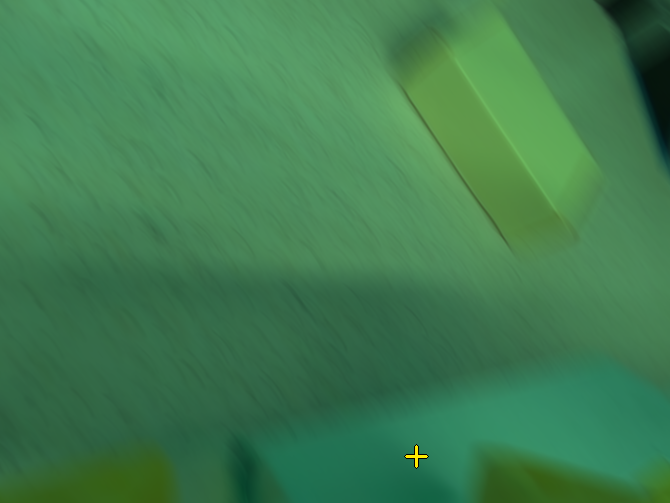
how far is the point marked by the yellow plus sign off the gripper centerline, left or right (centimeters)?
right: 2.1cm

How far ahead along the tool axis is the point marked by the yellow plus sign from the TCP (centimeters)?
1.3cm

